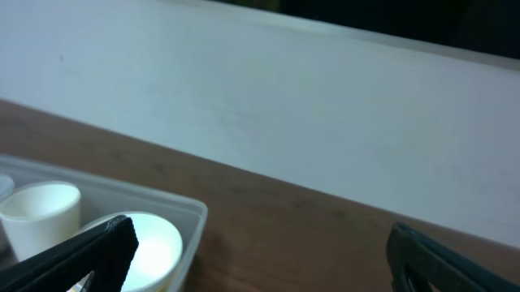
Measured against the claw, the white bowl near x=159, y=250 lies left.
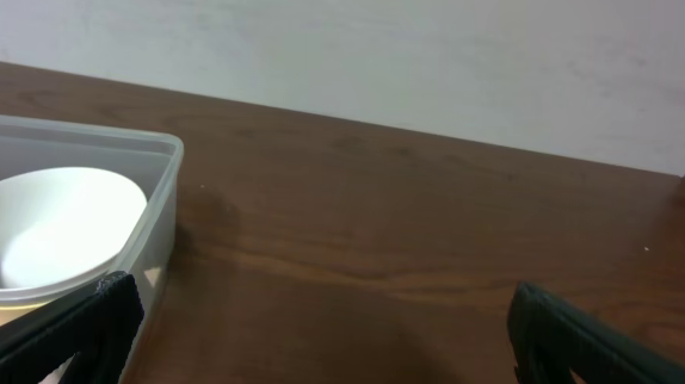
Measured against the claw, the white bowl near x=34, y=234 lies left.
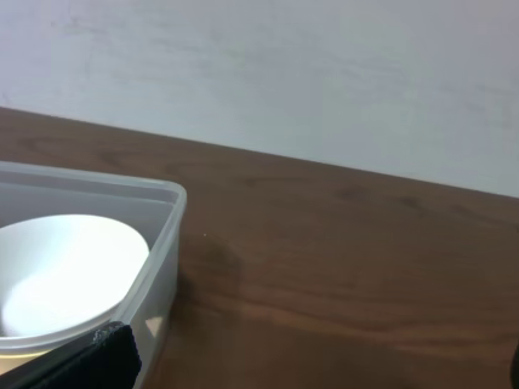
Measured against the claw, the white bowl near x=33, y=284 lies left.
